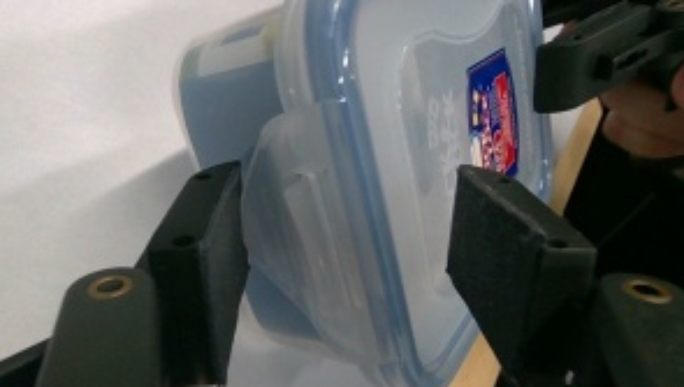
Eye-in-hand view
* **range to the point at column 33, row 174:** 4.5 inches.
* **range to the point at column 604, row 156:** 15.6 inches.
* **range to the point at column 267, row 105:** 4.2 inches.
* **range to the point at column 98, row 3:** 5.8 inches.
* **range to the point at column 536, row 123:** 7.2 inches.
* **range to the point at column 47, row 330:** 4.0 inches.
